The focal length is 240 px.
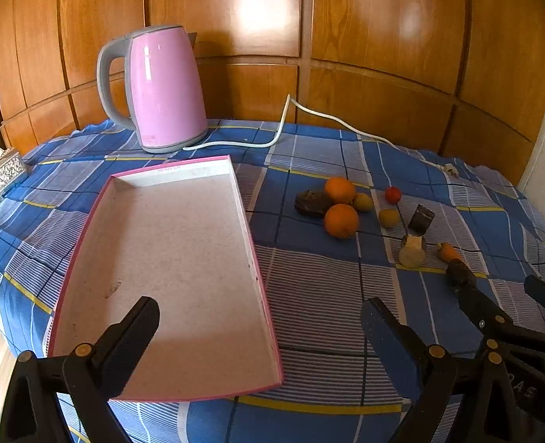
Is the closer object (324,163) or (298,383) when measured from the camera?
(298,383)

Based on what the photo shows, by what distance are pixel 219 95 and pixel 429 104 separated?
1.637 ft

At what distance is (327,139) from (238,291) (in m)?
0.375

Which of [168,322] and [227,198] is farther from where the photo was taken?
[227,198]

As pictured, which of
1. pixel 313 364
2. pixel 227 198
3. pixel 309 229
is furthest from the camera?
pixel 227 198

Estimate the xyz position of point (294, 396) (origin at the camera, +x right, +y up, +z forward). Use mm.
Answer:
(18, -124, 139)

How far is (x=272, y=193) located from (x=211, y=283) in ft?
0.506

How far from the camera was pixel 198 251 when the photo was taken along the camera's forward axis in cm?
23.2

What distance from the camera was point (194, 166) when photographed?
32.1 centimetres

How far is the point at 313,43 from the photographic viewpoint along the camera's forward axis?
0.401 metres

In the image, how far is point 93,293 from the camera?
182 mm

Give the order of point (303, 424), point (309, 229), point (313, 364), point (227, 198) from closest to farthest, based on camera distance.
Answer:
point (303, 424)
point (313, 364)
point (309, 229)
point (227, 198)

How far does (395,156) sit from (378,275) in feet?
0.949

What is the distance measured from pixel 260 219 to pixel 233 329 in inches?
5.29

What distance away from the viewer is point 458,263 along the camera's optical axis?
0.213 m

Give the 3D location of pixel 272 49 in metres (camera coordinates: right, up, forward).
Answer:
(0.005, 0.368, 0.423)

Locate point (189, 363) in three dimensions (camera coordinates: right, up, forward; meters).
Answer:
(-0.061, -0.106, 0.150)

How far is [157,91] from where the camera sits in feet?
1.074

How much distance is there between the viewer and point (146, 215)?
0.270 m

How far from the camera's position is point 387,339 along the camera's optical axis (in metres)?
0.077

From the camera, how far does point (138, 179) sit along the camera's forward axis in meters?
0.307

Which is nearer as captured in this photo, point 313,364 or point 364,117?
point 313,364

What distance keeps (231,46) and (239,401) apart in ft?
1.944
